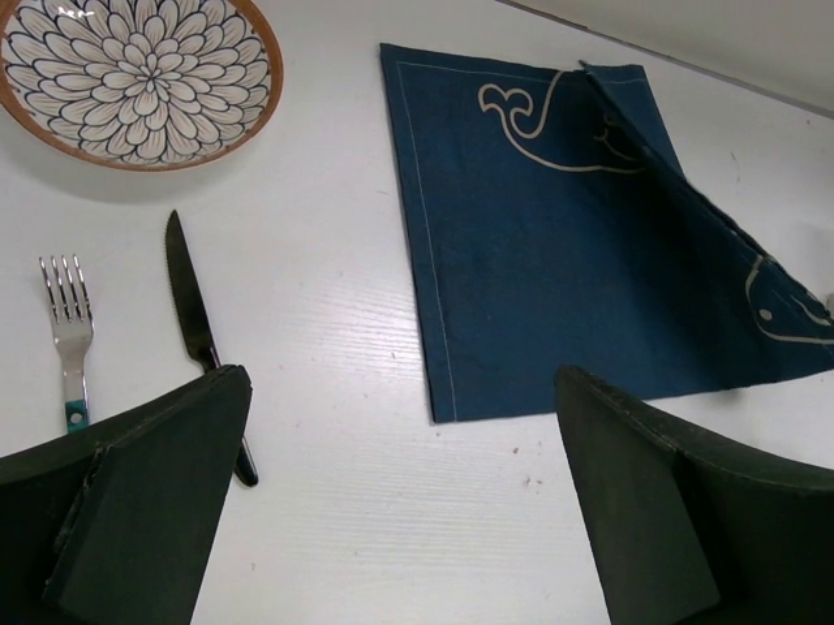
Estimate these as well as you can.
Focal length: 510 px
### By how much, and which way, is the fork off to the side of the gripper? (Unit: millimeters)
238 mm left, approximately.

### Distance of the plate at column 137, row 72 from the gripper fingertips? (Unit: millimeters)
Estimated at 402 mm.

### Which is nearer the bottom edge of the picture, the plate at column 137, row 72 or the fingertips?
The fingertips are closer to the bottom edge than the plate at column 137, row 72.

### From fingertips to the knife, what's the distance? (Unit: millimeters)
I'd put it at 275 mm.

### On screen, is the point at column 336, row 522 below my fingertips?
Yes.

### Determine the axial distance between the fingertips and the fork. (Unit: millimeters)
About 134 mm along the axis.

